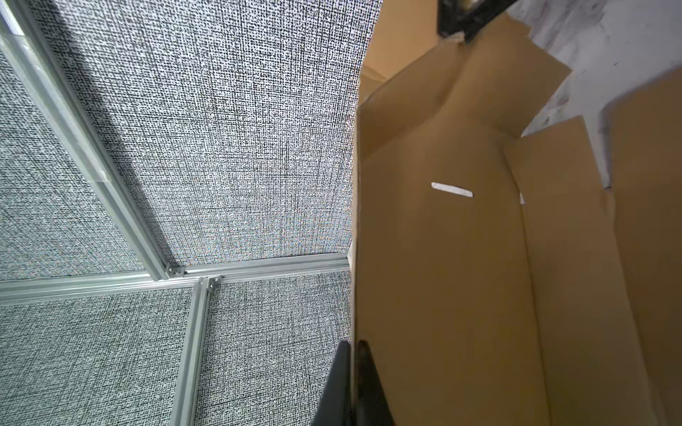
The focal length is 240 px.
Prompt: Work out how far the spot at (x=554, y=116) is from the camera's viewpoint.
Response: Looks like 0.184 meters.

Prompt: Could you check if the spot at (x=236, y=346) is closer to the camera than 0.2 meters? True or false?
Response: false

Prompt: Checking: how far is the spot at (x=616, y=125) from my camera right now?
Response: Maybe 0.151 meters.

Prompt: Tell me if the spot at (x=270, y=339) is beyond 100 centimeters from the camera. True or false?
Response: false

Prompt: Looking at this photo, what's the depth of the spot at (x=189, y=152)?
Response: 0.426 meters from the camera.

